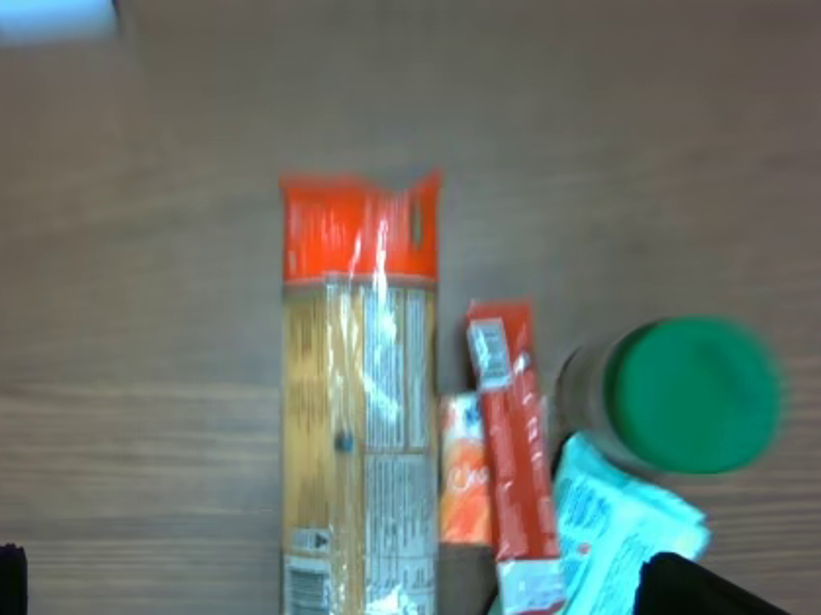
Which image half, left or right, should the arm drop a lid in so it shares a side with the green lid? right
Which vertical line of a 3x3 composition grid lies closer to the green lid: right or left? right
